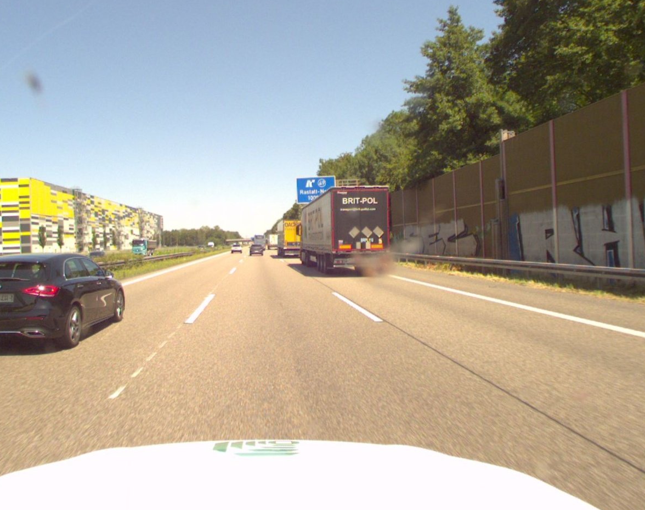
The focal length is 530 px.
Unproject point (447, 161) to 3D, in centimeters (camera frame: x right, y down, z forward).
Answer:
(840, -653, 3905)

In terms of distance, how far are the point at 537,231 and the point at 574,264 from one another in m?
2.71

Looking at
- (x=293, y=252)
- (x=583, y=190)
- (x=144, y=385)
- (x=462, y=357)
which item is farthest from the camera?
(x=293, y=252)

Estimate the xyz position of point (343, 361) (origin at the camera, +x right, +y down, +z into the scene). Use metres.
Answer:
(0.21, 1.33, 6.93)

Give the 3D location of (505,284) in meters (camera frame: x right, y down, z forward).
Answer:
(6.17, 0.99, 19.68)

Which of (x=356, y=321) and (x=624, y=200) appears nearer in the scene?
(x=356, y=321)

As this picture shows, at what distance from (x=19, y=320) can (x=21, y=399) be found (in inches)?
45.2

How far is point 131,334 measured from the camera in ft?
29.2

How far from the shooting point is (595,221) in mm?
19430

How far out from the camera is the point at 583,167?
19.9 m

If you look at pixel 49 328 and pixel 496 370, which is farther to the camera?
pixel 49 328

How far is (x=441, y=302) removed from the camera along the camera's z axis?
44.9 ft

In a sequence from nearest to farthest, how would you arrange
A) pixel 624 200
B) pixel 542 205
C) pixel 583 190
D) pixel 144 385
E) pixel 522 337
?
pixel 144 385
pixel 522 337
pixel 624 200
pixel 583 190
pixel 542 205

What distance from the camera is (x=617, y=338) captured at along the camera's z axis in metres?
8.92

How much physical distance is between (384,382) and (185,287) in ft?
45.6

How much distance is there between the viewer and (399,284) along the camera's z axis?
65.3ft

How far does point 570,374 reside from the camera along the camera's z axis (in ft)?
21.4

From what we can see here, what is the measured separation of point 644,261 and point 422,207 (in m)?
25.8

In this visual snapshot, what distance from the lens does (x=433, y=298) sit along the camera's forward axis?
1479cm

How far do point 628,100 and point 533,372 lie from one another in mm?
14239

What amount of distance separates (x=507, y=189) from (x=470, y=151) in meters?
16.0

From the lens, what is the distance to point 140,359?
695 cm
